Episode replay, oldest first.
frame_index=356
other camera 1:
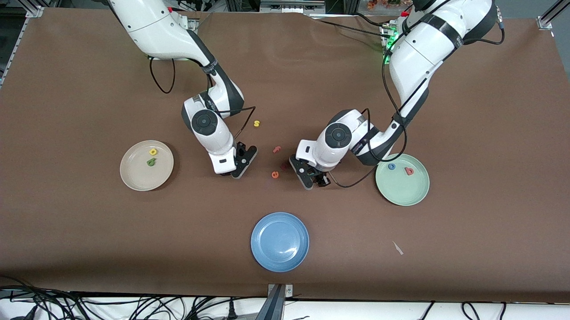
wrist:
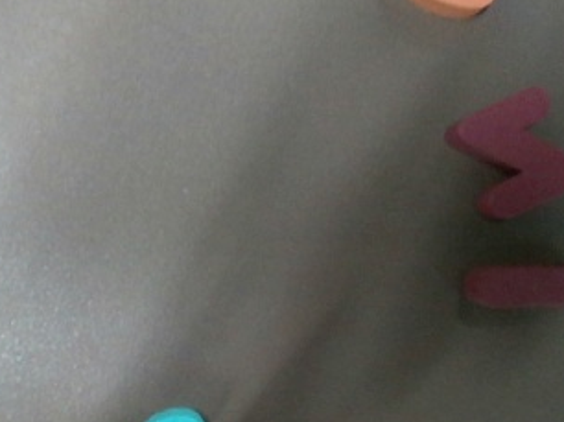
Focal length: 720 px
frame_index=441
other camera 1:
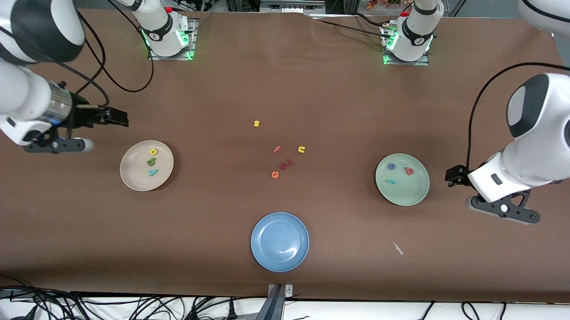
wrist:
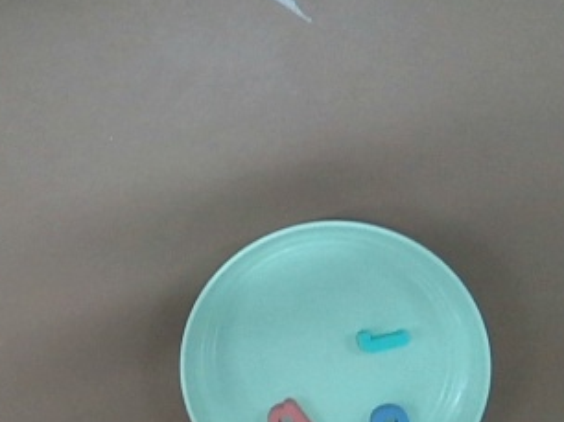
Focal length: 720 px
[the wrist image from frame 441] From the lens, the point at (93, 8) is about 17.8 inches away.
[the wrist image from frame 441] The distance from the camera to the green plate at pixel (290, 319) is 19.0 inches.
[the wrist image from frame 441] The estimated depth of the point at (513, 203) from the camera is 19.0 inches.
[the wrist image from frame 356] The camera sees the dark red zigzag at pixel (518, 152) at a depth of 6.5 inches.
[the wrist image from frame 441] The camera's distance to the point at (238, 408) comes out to 19.2 inches.
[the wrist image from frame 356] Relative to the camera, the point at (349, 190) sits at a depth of 6.5 inches.
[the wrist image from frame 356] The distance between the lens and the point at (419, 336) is 6.6 inches.
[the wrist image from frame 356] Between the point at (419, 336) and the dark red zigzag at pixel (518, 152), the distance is 1.8 inches.
